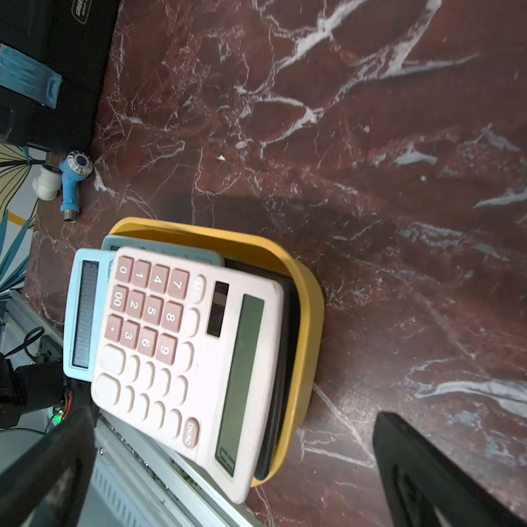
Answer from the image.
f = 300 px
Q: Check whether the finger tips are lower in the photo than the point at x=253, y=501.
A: no
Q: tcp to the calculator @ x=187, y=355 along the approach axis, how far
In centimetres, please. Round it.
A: 9 centimetres
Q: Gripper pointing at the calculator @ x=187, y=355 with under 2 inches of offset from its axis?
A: no
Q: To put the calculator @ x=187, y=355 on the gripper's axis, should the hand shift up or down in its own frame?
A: down
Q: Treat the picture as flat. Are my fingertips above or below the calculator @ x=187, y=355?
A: below
